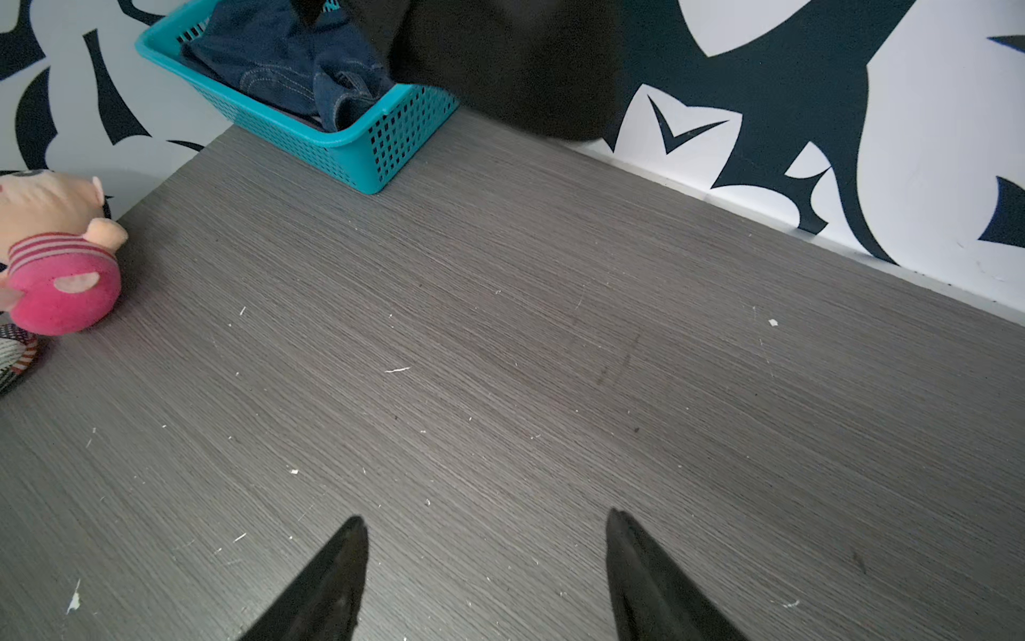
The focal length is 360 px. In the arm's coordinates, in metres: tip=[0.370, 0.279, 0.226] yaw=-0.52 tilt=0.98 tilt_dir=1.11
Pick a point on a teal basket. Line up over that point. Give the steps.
Teal basket: at (361, 154)
Where the gripper would land: (513, 534)
Gap right in the picture ≈ -0.141 m
Gap up in the picture ≈ 0.320 m
Picture right, in the arm's axes = (cos(yaw), sin(yaw)) = (cos(-0.52), sin(-0.52)) = (0.868, -0.497)
Picture up, in the arm's axes = (-sin(yaw), cos(yaw)) = (0.497, 0.868)
Move = gap right × picture right + gap up × picture up = -0.141 × (0.868, -0.497) + 0.320 × (0.497, 0.868) = (0.037, 0.348) m
Goal = tip + move = (0.370, 0.279) + (0.037, 0.348) = (0.407, 0.627) m
Distance to move = √(0.037² + 0.348²) = 0.350 m
Already lined up (within 0.02 m)? 0.350 ≥ 0.02, so no
